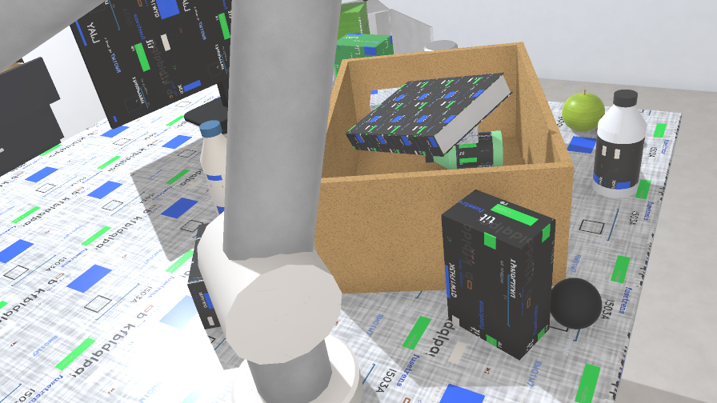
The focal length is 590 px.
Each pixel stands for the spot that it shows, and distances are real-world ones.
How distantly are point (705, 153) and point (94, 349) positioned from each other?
2.486 meters

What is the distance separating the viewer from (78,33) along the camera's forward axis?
3.375ft

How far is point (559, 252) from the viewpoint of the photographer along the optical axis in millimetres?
695

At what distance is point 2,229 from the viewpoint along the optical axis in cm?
102.2

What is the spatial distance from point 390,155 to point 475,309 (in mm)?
450

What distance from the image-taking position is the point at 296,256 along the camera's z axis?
0.492 m

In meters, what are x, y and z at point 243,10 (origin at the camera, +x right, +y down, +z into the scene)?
(-0.080, -0.133, 0.410)

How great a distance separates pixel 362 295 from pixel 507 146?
421 mm

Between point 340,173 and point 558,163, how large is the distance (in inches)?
12.99

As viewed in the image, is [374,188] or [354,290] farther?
[354,290]

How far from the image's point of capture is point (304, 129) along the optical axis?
44.5 centimetres

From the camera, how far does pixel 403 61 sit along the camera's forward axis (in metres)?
0.986

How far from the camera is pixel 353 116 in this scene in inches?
39.97

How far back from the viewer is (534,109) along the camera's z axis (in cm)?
80.4

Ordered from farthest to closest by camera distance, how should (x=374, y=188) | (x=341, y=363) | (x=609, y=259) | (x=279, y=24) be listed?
(x=609, y=259)
(x=374, y=188)
(x=341, y=363)
(x=279, y=24)

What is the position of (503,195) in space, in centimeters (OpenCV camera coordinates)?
(16.2, -0.7, 65.9)

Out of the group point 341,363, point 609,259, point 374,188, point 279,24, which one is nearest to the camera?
point 279,24

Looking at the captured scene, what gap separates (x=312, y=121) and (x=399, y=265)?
32.6 centimetres

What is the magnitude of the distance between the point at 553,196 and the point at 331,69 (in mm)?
327

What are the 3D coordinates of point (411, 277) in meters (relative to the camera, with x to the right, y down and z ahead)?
(0.067, 0.096, 0.739)

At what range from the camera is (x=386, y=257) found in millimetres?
724

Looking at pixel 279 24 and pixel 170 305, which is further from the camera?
pixel 170 305

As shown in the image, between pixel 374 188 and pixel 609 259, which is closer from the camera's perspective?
pixel 374 188
